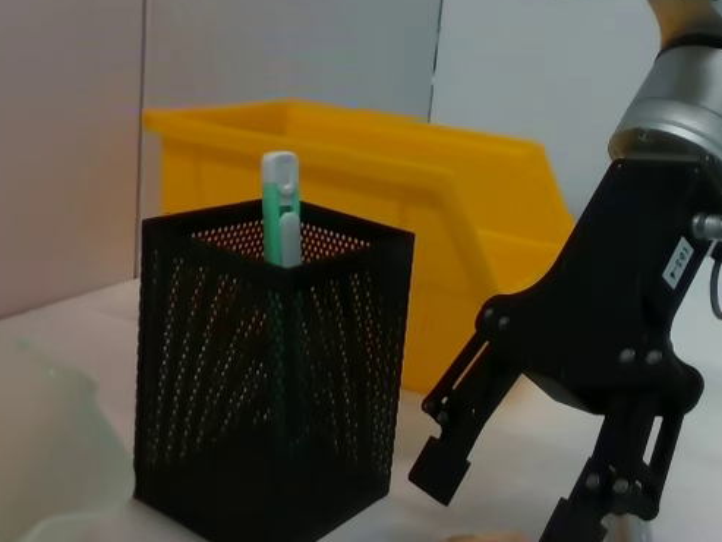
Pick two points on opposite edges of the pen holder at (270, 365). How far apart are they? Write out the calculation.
Physical span ≈ 9.6 cm
Opposite edges: (139, 367), (398, 377)
Span in the image = √((398 - 139)² + (377 - 367)²) = 259 px
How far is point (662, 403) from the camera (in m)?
0.285
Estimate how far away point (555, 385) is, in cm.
29.4
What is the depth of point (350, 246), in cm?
36.0
